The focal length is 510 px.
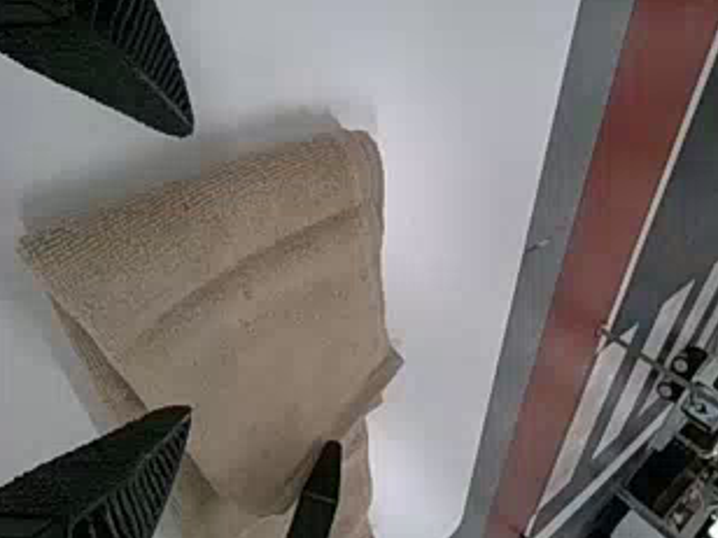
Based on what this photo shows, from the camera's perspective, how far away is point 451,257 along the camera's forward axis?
16.93 inches

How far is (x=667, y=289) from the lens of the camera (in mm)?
3924

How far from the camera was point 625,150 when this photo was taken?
7.466 feet

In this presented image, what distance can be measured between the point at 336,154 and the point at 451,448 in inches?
18.28

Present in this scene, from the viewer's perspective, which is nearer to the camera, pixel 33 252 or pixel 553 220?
pixel 33 252

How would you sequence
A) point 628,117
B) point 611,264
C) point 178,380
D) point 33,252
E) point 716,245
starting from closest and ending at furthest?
point 33,252 → point 178,380 → point 628,117 → point 611,264 → point 716,245

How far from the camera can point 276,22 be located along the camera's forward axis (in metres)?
0.253

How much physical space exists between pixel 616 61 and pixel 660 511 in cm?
846.5

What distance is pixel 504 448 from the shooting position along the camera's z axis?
10.922ft

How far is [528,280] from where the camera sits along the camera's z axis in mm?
2309

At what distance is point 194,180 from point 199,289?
57 millimetres

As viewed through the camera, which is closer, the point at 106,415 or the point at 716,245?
the point at 106,415

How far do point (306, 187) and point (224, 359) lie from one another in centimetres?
11.1

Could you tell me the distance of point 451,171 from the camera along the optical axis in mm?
378

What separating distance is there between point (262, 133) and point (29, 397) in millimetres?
182

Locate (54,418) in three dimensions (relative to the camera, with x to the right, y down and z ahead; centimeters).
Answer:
(-16.4, 8.1, 28.4)

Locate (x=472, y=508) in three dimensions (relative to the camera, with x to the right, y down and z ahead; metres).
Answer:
(0.807, 1.709, 3.520)

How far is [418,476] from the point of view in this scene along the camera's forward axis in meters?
0.613

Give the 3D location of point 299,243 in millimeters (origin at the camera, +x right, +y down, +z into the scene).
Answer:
(-34, -15, 300)

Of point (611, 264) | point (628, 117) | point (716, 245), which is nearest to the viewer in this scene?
point (628, 117)

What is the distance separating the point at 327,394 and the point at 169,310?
0.509ft

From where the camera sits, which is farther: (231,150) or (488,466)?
(488,466)

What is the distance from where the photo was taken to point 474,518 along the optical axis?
3.703 m
